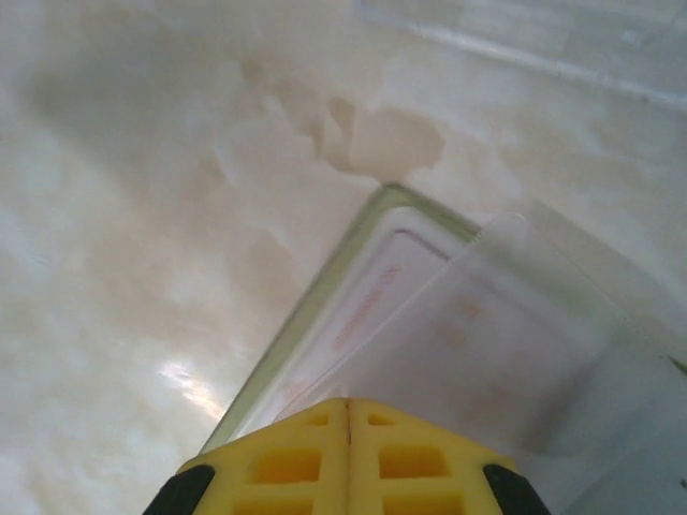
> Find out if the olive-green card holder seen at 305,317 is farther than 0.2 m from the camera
no
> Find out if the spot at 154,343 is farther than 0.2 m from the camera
no
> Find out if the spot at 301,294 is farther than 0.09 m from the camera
yes
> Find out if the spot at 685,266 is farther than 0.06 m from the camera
yes
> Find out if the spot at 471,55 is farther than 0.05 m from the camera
yes
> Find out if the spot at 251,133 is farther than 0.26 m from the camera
no
